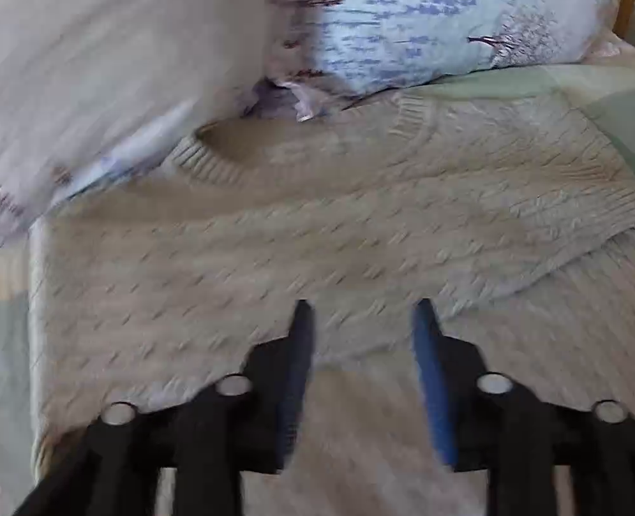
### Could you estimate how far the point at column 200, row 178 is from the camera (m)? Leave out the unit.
0.273

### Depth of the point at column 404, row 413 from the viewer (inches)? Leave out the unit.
6.6

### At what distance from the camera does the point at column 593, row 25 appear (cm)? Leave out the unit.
30.9

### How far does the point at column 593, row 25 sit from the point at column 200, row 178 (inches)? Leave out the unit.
17.8

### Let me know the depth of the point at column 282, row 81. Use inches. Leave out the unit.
11.6

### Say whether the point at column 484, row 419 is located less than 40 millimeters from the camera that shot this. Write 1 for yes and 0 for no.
0

